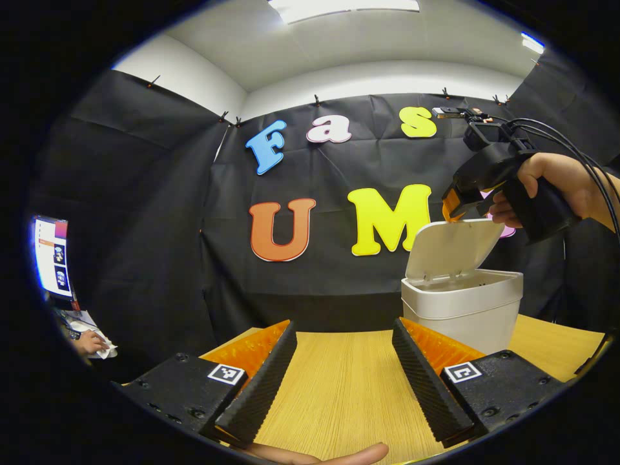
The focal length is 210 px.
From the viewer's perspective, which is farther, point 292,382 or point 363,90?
point 363,90

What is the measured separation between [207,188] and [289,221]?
1.467ft

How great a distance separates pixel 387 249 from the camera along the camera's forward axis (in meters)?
0.72

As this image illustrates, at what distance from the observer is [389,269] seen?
69.3 cm

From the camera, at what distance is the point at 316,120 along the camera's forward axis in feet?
2.97

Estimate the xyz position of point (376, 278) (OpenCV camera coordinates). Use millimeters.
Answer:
(234, 187, 697)

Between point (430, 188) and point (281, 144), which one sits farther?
point (281, 144)

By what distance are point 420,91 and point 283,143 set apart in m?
0.94

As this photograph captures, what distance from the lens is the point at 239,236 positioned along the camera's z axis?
0.84 m

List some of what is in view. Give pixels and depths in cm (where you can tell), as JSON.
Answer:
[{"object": "wooden table", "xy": [343, 387], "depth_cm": 32.9}, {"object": "half-raised lid", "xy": [453, 248]}, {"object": "bin", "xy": [462, 310], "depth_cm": 18.4}]

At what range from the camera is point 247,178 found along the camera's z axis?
893 millimetres

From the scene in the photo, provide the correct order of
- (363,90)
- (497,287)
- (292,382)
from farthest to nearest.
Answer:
(363,90) > (292,382) > (497,287)

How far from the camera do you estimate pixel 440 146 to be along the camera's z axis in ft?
2.37

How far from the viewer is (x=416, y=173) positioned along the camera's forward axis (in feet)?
2.42

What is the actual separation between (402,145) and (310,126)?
456 mm

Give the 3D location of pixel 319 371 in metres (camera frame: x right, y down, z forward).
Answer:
(0.004, 0.400, 0.417)

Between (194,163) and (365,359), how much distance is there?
3.511 feet

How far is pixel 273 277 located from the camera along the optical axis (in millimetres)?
789
